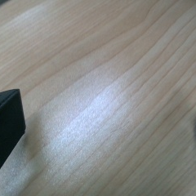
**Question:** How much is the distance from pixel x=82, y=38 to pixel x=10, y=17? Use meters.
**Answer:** 0.060 m

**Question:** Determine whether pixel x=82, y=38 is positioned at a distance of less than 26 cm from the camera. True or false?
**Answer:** true

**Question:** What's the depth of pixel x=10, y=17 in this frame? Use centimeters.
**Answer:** 13.6 cm

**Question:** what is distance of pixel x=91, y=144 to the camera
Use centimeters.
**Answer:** 9.9 cm

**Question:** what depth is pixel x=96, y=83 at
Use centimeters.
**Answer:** 11.4 cm

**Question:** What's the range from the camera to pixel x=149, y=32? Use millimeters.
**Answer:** 130 mm

